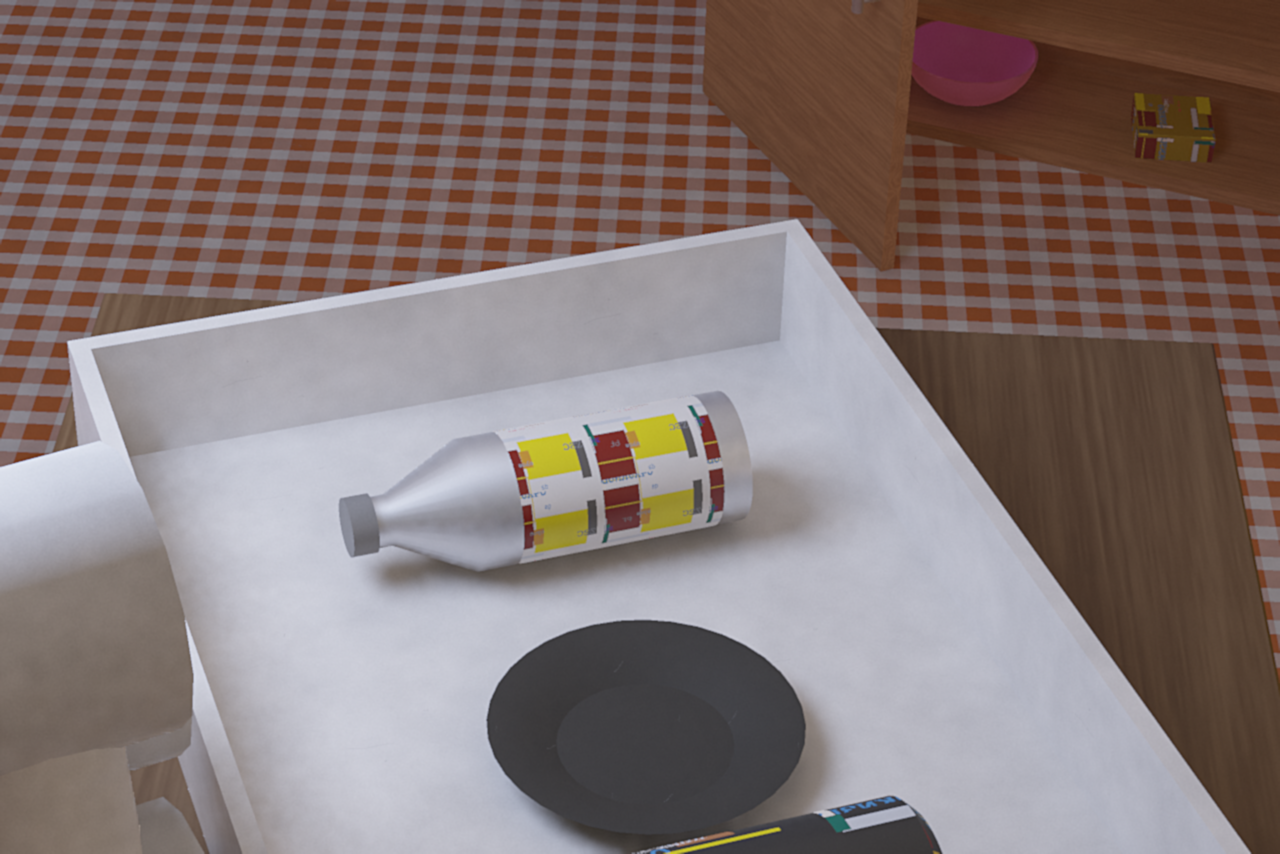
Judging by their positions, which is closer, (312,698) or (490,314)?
(312,698)

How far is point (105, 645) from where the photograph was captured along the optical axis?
1.020 meters

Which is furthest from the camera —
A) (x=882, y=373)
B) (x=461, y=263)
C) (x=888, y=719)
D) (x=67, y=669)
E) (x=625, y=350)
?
(x=461, y=263)

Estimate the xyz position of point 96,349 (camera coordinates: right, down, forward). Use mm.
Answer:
(-276, -39, 1543)

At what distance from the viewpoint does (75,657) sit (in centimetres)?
101.6

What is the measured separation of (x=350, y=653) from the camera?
1467 mm

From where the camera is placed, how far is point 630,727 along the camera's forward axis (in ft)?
4.670

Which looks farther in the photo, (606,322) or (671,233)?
(671,233)

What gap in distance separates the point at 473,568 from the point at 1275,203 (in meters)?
1.640

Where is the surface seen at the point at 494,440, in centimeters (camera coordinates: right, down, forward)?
(-7.2, 0.7, 149.7)

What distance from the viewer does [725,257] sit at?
64.74 inches

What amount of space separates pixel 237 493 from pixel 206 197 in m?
1.410

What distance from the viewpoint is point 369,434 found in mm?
1610

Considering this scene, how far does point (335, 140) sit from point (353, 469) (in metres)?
1.484

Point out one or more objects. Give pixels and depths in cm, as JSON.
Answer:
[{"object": "bottle", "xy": [564, 486], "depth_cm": 148.8}]

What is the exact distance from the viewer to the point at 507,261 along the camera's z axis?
2860 millimetres

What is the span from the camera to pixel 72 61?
10.306 ft

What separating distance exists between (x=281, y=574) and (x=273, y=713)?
104 mm
